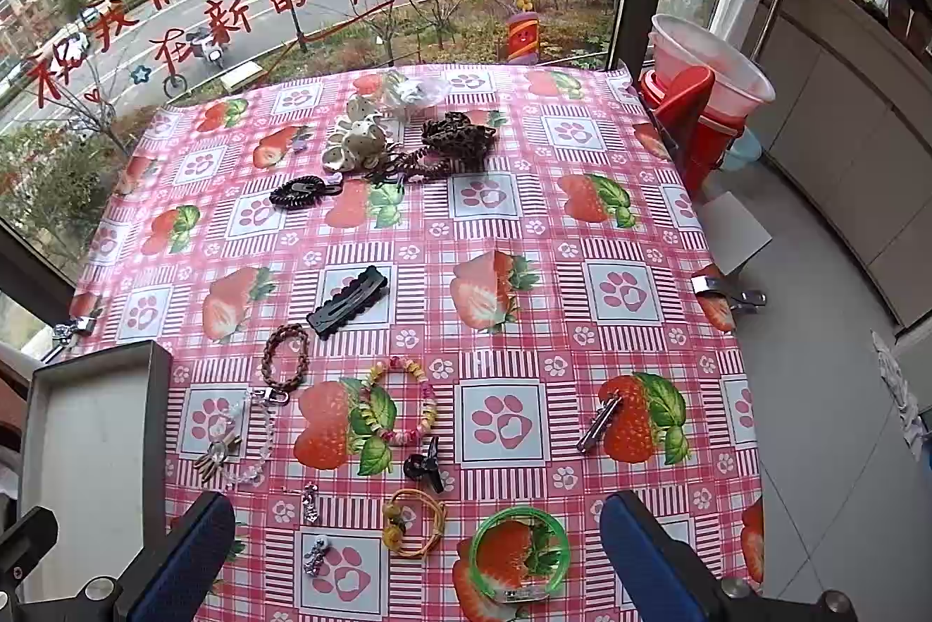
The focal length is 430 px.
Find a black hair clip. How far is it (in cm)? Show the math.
Position in the image: (365, 290)
Edges: (313, 330), (383, 275)
Size in pixels = √((383 - 313)² + (330 - 275)²) = 89 px
Actual size ≈ 8.1 cm
Depth = focal length · actual size / size in pixels = 430 · 8.1 / 89 = 39.1 cm
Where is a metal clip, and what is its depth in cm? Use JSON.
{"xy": [604, 414], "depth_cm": 33.0}
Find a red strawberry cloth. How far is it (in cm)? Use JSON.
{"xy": [538, 277], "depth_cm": 39.3}
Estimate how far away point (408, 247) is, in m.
0.417
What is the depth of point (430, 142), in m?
0.414
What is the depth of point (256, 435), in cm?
36.0
